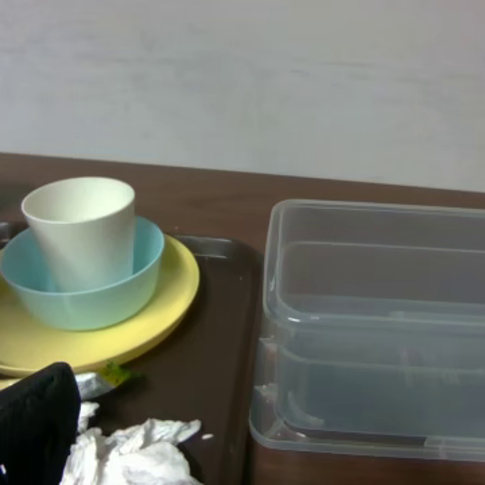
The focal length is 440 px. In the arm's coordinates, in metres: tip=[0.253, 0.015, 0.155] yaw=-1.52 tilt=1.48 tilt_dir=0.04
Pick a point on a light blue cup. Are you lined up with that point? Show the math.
Light blue cup: at (78, 291)
Where the gripper would land if lowered vertically: below the picture
Error right in the picture ≈ -0.149 m
Error up in the picture ≈ 0.198 m
Picture right, in the arm's axes = (cos(yaw), sin(yaw)) = (cos(-1.52), sin(-1.52)) = (0.051, -0.999)
Picture up, in the arm's axes = (-sin(yaw), cos(yaw)) = (0.999, 0.051)
Move = error right * picture right + error up * picture up = -0.149 * (0.051, -0.999) + 0.198 * (0.999, 0.051) = (0.190, 0.159) m
Goal = tip + move = (0.253, 0.015) + (0.190, 0.159) = (0.443, 0.174) m
Length of the move = sqrt(0.190^2 + 0.159^2) = 0.248 m
Lined up (within 0.02 m)? 0.248 >= 0.02, so no
